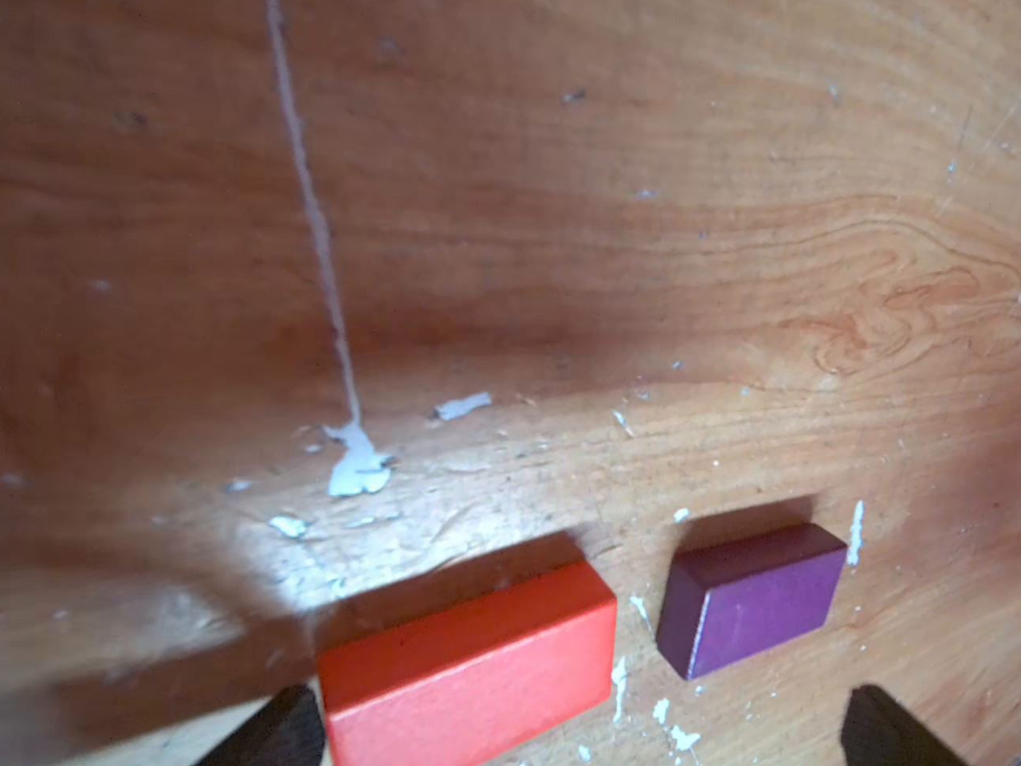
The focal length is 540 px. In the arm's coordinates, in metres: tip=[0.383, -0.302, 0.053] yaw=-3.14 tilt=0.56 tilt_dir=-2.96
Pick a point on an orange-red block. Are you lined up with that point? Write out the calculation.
Orange-red block: at (467, 684)
Going straight down, the gripper lands at: (534, 648)
Error right in the picture ~ -0.014 m
Error up in the picture ~ -0.001 m
Picture right, in the arm's axes = (cos(yaw), sin(yaw)) = (cos(-3.14), sin(-3.14)) = (-1.000, -0.002)
Picture up, in the arm's axes = (-sin(yaw), cos(yaw)) = (0.002, -1.000)
Move = error right * picture right + error up * picture up = -0.014 * (-1.000, -0.002) + (-0.001) * (0.002, -1.000) = (0.014, 0.001) m
Goal = tip + move = (0.383, -0.302) + (0.014, 0.001) = (0.397, -0.301) m
Length of the move = sqrt(0.014**2 + 0.001**2) = 0.014 m
Lined up (within 0.02 m)? 0.014 < 0.02, so yes
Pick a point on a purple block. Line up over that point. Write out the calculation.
Purple block: at (754, 600)
Going straight down, the gripper lands at: (534, 648)
Error right in the picture ~ 0.066 m
Error up in the picture ~ -0.016 m (as if seen from straight overhead; perspective puts the point's pixel above the landing spot)
Picture right, in the arm's axes = (cos(yaw), sin(yaw)) = (cos(-3.14), sin(-3.14)) = (-1.000, -0.002)
Picture up, in the arm's axes = (-sin(yaw), cos(yaw)) = (0.002, -1.000)
Move = error right * picture right + error up * picture up = 0.066 * (-1.000, -0.002) + (-0.016) * (0.002, -1.000) = (-0.066, 0.016) m
Goal = tip + move = (0.383, -0.302) + (-0.066, 0.016) = (0.317, -0.286) m
Length of the move = sqrt((-0.066)**2 + 0.016**2) = 0.068 m
Already lined up (within 0.02 m)? 0.068 >= 0.02, so no
